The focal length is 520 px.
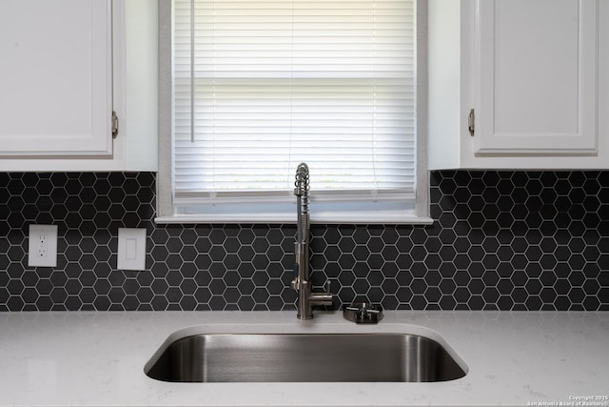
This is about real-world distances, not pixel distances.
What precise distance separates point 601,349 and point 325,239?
0.83 m

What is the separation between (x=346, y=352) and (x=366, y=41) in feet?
3.32

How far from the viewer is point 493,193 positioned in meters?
1.73

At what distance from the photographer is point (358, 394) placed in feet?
3.43

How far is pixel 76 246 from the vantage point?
1.73m

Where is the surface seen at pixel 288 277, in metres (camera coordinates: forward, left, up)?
(1.73, 0.05, -0.24)

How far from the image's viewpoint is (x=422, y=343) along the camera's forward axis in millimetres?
1540

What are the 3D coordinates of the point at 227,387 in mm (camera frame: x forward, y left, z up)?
(1080, 158, -378)

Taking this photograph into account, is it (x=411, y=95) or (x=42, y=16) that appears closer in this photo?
(x=42, y=16)

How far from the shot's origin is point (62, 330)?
150 centimetres

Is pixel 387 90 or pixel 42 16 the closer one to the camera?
pixel 42 16

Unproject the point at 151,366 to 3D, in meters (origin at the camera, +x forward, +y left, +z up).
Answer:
(1.27, 0.37, -0.40)

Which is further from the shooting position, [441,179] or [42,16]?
[441,179]

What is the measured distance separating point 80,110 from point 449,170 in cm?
112

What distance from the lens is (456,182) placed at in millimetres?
1737

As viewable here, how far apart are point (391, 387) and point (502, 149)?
700 mm

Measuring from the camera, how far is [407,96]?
1.78m

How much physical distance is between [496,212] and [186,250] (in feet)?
3.39

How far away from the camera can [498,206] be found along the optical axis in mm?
1732

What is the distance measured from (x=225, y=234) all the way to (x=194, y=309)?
0.27m

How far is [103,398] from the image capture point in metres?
1.02
